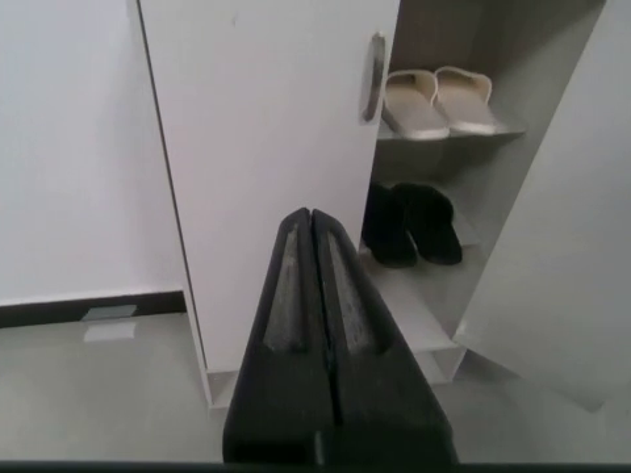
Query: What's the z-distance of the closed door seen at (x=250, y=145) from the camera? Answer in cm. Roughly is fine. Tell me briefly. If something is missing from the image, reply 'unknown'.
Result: The camera is 41 cm from the closed door seen at (x=250, y=145).
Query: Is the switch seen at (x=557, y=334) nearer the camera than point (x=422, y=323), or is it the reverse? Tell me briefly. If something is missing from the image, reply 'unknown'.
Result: unknown
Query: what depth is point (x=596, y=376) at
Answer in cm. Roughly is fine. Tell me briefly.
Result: Approximately 62 cm.
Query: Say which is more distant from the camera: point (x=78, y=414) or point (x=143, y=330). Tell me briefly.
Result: My answer is point (x=143, y=330).
